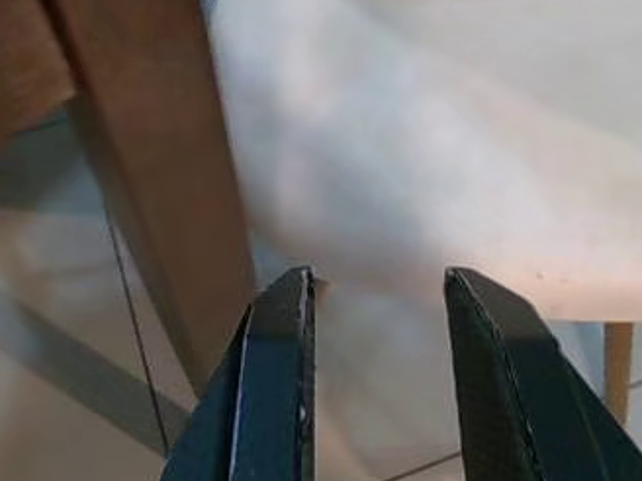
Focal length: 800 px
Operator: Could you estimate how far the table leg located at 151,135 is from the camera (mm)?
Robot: It's about 239 mm away.
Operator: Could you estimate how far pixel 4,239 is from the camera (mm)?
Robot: It's about 928 mm away.
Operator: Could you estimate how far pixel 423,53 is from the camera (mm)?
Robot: It's about 543 mm away.
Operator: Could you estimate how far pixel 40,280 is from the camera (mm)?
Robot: It's about 903 mm away.
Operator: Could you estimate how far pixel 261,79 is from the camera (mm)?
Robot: It's about 523 mm away.
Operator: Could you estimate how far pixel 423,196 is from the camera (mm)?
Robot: It's about 488 mm away.
